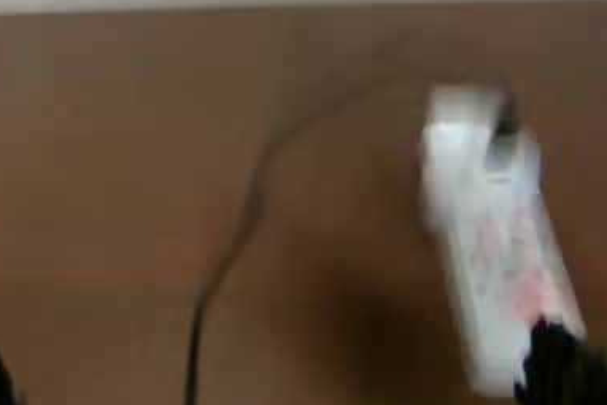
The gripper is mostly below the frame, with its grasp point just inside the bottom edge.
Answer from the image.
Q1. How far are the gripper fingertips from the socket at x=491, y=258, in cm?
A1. 28.3 cm.

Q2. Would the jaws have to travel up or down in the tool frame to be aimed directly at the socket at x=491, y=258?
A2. Down.

